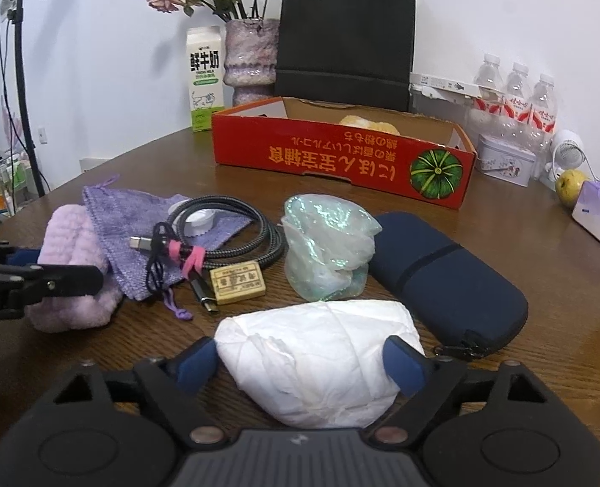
Q: which is deeper the point at (233, 278) or the point at (130, 55)
Return JSON.
A: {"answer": "point at (130, 55)"}
Q: which is deeper the point at (366, 239) or the point at (419, 87)
Return JSON.
A: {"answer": "point at (419, 87)"}
Q: which is deeper the point at (452, 381) or the point at (331, 235)
Return JSON.
A: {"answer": "point at (331, 235)"}
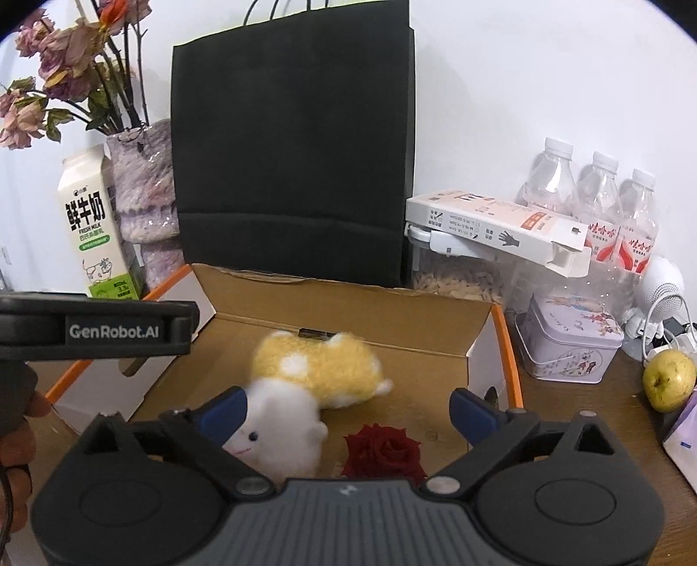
Q: which is deeper the point at (406, 54) or the point at (132, 184)
Return JSON.
A: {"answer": "point at (132, 184)"}
Q: which is deeper the point at (106, 436) or the point at (277, 159)
Return JSON.
A: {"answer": "point at (277, 159)"}
Q: which is deeper the point at (315, 438) or the point at (367, 418)
Return JSON.
A: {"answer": "point at (367, 418)"}
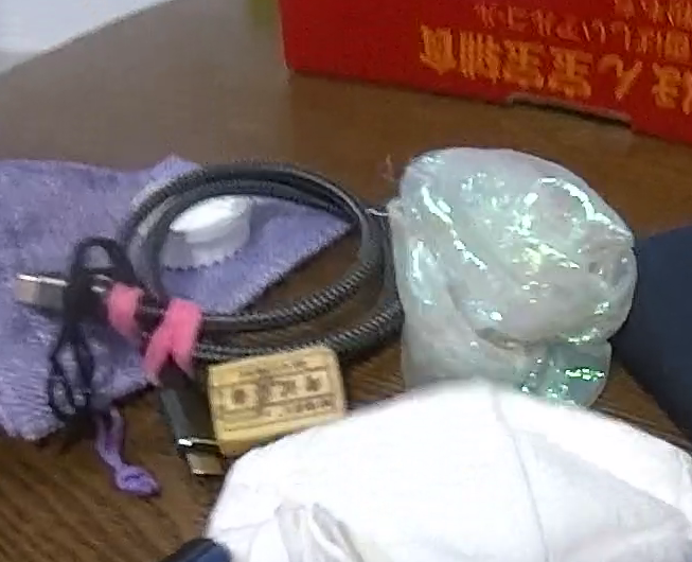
Q: which is deeper the point at (159, 278) or the point at (584, 157)
Return JSON.
A: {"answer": "point at (584, 157)"}
Q: which is deeper the point at (180, 470) or the point at (588, 325)
Return JSON.
A: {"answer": "point at (180, 470)"}
Q: which is deeper the point at (340, 200) or the point at (309, 83)
Return JSON.
A: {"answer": "point at (309, 83)"}
